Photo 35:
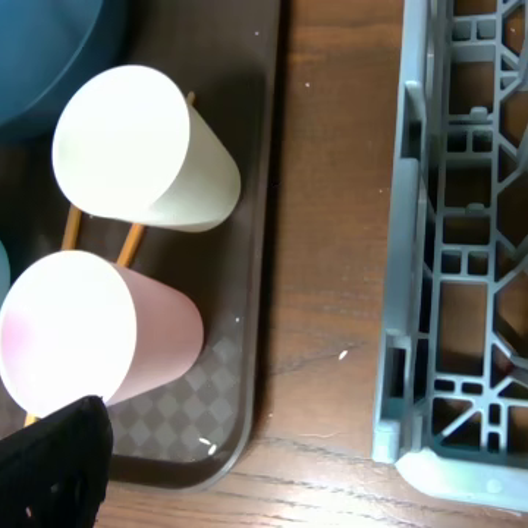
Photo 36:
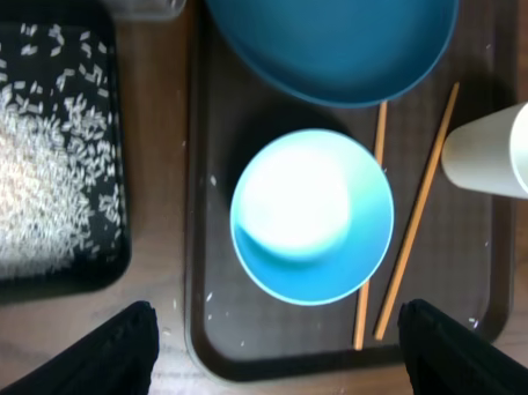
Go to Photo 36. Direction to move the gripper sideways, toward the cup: right.
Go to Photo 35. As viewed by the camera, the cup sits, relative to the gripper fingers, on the left.
